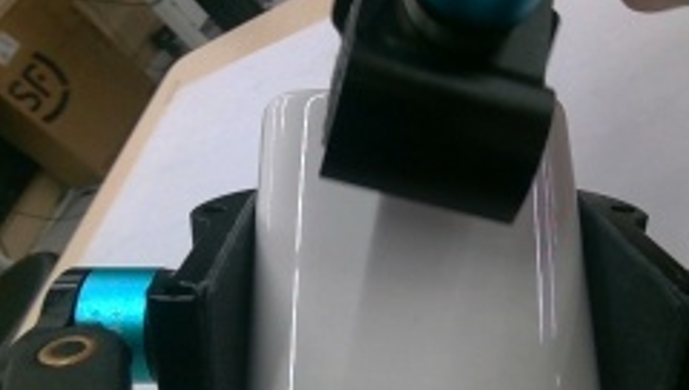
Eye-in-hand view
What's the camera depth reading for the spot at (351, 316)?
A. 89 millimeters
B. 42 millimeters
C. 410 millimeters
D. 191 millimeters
A.

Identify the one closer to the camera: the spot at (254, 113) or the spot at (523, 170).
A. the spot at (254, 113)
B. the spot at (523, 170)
B.

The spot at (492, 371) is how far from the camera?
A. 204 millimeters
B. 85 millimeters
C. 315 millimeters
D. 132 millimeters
B.

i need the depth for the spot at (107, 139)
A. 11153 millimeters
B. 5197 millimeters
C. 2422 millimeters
C.

